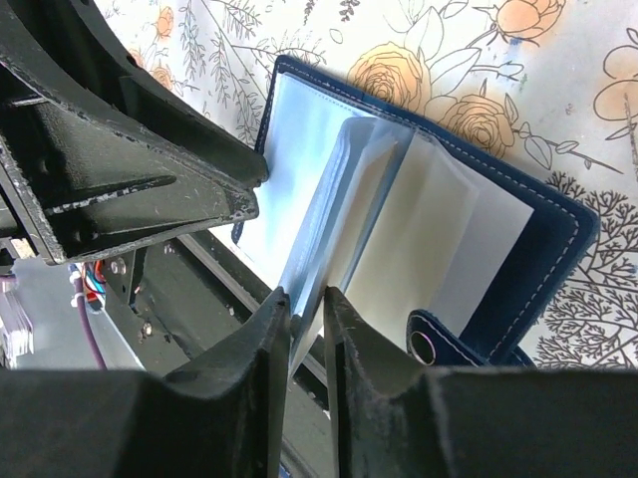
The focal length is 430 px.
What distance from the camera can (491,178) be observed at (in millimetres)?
140

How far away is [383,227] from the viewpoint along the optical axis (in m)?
0.168

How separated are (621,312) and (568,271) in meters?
0.018

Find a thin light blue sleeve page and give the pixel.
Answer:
[330, 197]

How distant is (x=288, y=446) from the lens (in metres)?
0.241

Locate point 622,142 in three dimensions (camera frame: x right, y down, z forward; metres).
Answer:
(0.086, -0.027, 0.123)

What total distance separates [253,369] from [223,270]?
0.194 metres

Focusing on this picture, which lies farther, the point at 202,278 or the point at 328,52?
the point at 202,278

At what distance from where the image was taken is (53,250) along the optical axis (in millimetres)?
167

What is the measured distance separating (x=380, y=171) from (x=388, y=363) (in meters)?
0.076

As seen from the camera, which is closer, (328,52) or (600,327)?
(600,327)

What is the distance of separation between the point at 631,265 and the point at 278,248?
143 mm

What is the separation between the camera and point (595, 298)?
132mm

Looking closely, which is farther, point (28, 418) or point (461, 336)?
point (461, 336)

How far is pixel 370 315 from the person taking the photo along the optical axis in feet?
0.584

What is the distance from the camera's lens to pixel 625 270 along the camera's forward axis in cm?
12.6

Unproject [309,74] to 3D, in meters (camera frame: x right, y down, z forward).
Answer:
(-0.004, -0.074, 0.193)

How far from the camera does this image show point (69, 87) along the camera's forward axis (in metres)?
0.148
